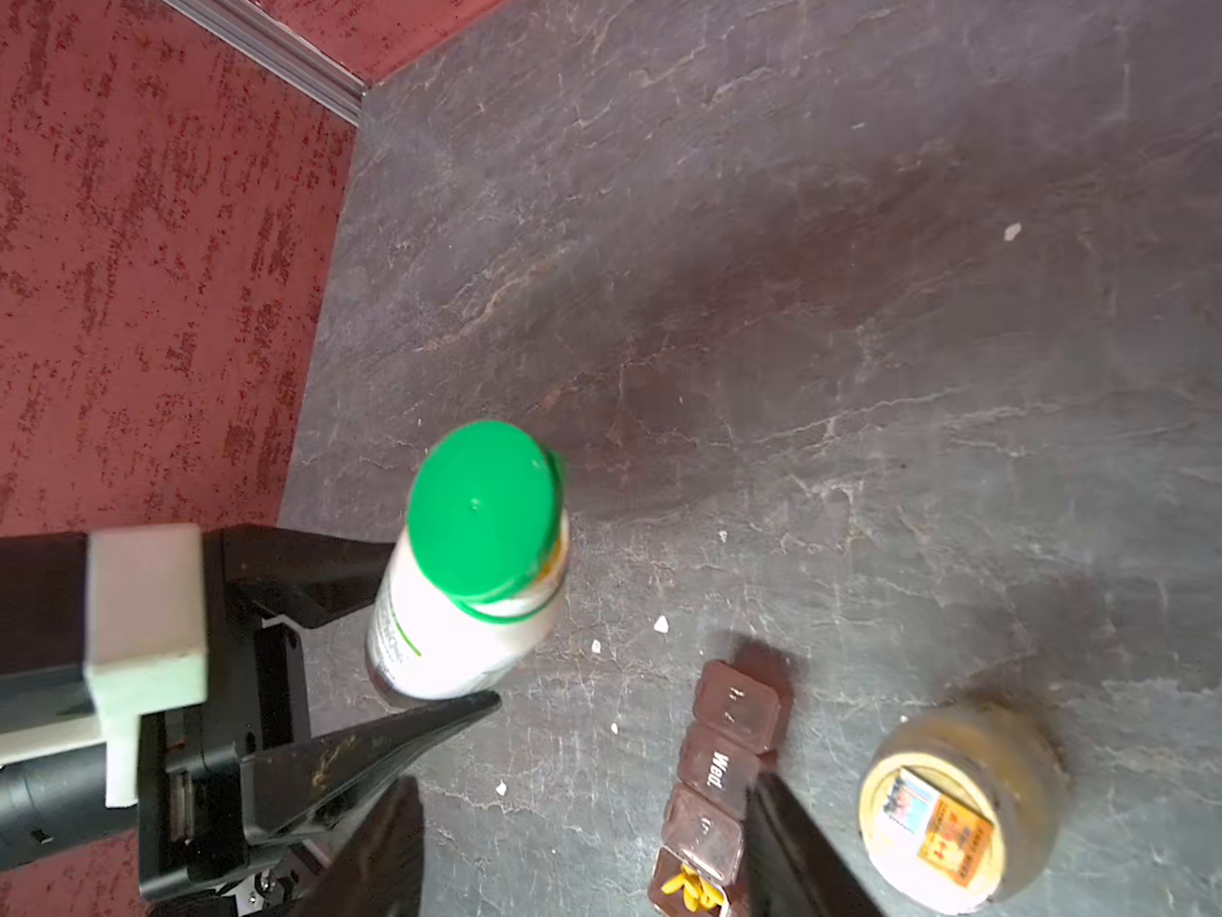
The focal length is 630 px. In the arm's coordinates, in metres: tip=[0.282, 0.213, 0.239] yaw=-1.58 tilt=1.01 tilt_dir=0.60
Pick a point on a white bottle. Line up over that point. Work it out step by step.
White bottle: at (469, 599)
Going straight down, the gripper lands at: (876, 739)
Offset right in the image ~ -0.043 m
Offset up in the image ~ 0.034 m
Image right, in the arm's axes = (cos(yaw), sin(yaw)) = (cos(-1.58), sin(-1.58)) = (-0.009, -1.000)
Image up, in the arm's axes = (-sin(yaw), cos(yaw)) = (1.000, -0.009)
Move = offset right * image right + offset up * image up = -0.043 * (-0.009, -1.000) + 0.034 * (1.000, -0.009) = (0.034, 0.043) m
Target = tip + move = (0.282, 0.213) + (0.034, 0.043) = (0.316, 0.256) m
Distance to move = sqrt(0.034**2 + 0.043**2) = 0.055 m
Lined up before moving (within 0.02 m)? 0.055 >= 0.02, so no
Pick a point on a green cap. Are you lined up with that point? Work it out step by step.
Green cap: at (488, 490)
Going straight down, the gripper lands at: (876, 739)
Offset right in the image ~ -0.037 m
Offset up in the image ~ 0.057 m
Image right, in the arm's axes = (cos(yaw), sin(yaw)) = (cos(-1.58), sin(-1.58)) = (-0.009, -1.000)
Image up, in the arm's axes = (-sin(yaw), cos(yaw)) = (1.000, -0.009)
Move = offset right * image right + offset up * image up = -0.037 * (-0.009, -1.000) + 0.057 * (1.000, -0.009) = (0.057, 0.036) m
Target = tip + move = (0.282, 0.213) + (0.057, 0.036) = (0.339, 0.249) m
Distance to move = sqrt(0.057**2 + 0.036**2) = 0.067 m
Lined up (within 0.02 m)? 0.067 >= 0.02, so no
